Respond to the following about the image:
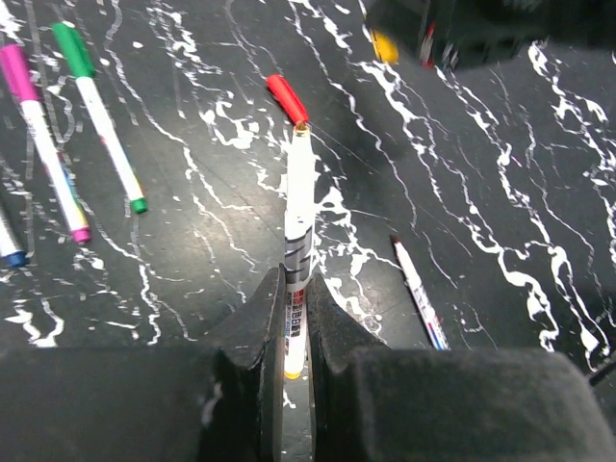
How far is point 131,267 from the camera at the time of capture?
0.259 meters

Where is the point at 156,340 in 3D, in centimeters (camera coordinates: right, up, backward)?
(-9.9, -7.3, -25.7)

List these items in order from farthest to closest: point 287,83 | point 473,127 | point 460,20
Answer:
point 473,127 → point 287,83 → point 460,20

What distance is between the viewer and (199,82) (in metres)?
0.282

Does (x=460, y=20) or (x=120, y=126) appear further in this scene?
(x=120, y=126)

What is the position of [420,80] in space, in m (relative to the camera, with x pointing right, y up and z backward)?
(0.101, 0.130, -0.318)

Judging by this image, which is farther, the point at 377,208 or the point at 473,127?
the point at 473,127

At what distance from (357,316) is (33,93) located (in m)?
0.274

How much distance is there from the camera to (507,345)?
309 millimetres

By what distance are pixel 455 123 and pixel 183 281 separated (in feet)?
0.839

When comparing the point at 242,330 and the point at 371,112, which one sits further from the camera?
the point at 371,112

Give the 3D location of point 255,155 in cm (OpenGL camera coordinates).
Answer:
(-3.4, 5.8, -28.4)

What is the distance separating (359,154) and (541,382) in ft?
0.919

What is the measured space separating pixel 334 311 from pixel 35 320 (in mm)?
234

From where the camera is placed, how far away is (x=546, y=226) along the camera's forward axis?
32.8cm

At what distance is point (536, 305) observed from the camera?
1.044ft

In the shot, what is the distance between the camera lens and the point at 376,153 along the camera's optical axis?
30.4 centimetres

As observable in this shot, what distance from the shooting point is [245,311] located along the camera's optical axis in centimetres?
10.3

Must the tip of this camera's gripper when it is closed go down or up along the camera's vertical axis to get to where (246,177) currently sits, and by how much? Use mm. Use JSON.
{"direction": "up", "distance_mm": 60}

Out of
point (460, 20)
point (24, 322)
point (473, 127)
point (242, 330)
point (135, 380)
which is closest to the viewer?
point (135, 380)

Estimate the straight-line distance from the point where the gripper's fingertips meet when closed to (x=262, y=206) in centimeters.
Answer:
14.0

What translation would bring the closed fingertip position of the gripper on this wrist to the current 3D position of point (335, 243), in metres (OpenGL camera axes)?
(0.028, 0.011, -0.140)

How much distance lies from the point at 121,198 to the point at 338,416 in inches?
9.85

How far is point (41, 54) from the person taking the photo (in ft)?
0.859

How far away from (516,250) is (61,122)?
14.44 inches

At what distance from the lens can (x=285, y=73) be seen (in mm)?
296

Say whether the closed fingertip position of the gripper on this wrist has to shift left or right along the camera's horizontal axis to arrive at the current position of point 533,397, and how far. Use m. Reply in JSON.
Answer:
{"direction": "right", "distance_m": 0.021}
